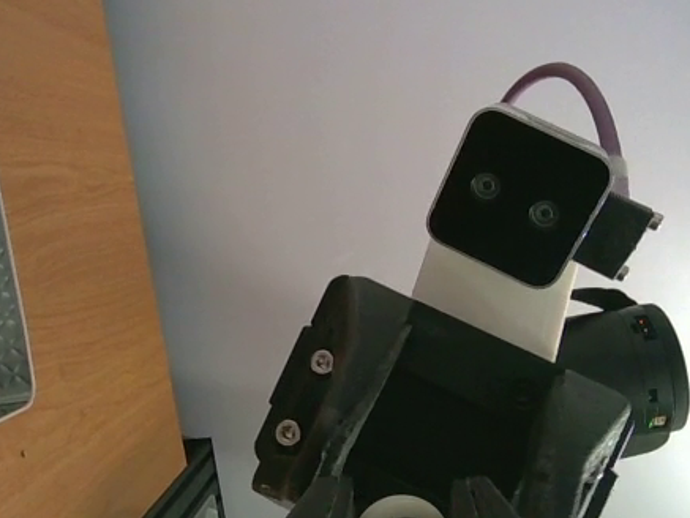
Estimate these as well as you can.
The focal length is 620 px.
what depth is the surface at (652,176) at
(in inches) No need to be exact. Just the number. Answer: 27
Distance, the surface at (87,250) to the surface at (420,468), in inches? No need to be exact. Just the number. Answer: 19
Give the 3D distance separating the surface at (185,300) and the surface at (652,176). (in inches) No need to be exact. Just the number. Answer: 22
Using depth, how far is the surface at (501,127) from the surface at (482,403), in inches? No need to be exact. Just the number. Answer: 3
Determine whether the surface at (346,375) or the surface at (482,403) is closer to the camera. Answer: surface at (346,375)
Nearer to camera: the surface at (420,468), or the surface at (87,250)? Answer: surface at (420,468)
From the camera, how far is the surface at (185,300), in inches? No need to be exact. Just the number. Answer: 30
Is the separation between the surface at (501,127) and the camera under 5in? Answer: No.
